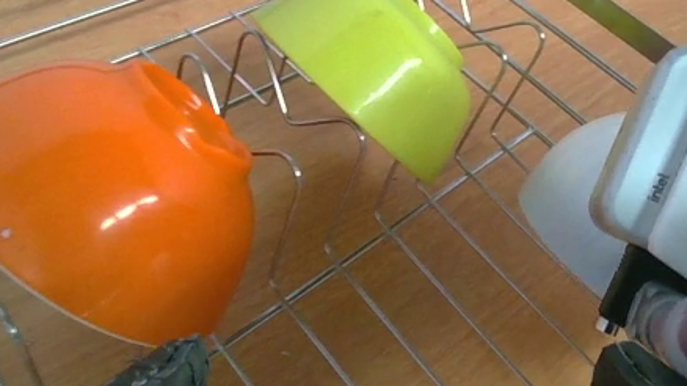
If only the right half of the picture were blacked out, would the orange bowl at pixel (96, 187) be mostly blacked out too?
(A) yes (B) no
B
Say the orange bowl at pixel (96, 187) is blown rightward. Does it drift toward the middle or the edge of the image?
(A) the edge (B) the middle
B
